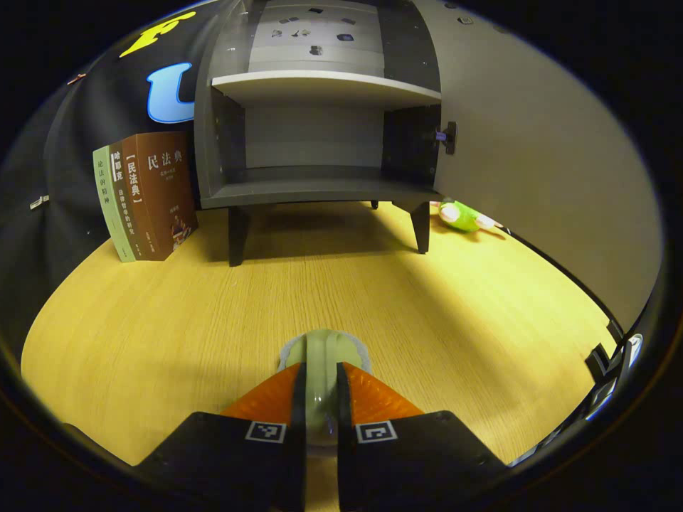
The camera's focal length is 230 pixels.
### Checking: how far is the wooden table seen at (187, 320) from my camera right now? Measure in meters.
0.225 metres

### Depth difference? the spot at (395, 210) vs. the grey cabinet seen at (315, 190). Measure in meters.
0.317 metres

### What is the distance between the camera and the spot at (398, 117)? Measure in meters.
0.409 metres

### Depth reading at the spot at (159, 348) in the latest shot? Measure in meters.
0.178 metres

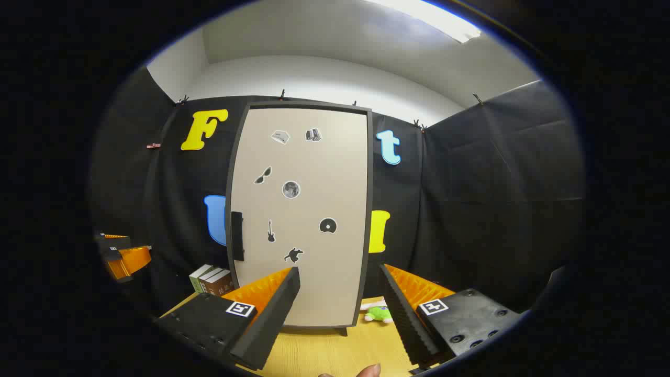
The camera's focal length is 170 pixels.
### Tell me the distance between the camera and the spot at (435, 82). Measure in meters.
1.411 metres

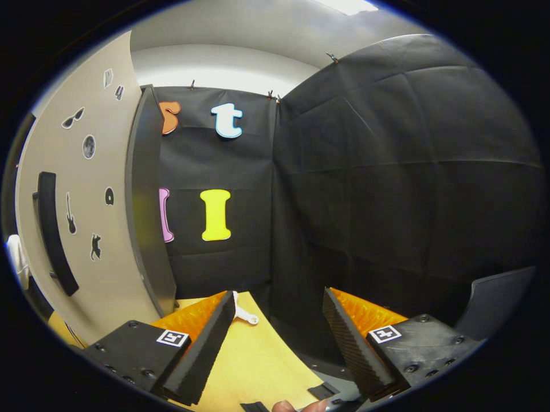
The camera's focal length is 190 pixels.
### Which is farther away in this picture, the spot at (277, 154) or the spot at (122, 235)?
The spot at (277, 154)

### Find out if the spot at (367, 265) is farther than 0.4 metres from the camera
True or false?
True

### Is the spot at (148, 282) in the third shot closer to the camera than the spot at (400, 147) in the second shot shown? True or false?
True

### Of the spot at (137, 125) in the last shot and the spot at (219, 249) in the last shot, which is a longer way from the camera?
The spot at (219, 249) in the last shot

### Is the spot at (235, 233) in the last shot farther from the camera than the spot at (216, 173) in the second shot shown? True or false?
True

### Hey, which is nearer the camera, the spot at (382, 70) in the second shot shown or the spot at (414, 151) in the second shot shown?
The spot at (414, 151) in the second shot shown

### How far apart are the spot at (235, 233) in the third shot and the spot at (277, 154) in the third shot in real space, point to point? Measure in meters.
0.589 metres

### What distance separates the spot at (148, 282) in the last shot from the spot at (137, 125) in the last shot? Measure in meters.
0.470 metres

